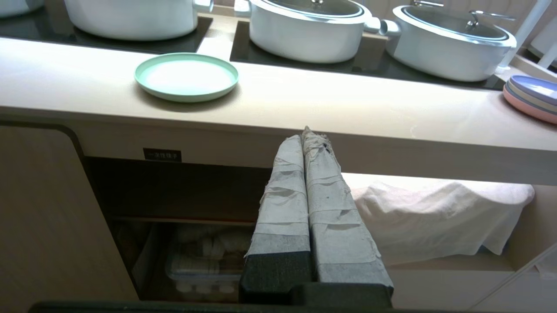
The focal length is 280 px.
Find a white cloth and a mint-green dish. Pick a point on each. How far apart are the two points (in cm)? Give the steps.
White cloth: at (432, 218), depth ≈ 82.4 cm
Mint-green dish: at (184, 77), depth ≈ 58.1 cm
Difference in the image plane ≈ 73.5 cm
Depth difference = 82.4 - 58.1 = 24.3 cm
Distance = √(difference in the image plane² + depth difference²) = √(73.5² + 24.3²) = 77.4 cm
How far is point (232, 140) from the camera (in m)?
0.502
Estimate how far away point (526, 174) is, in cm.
60.9
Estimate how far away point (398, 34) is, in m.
0.797
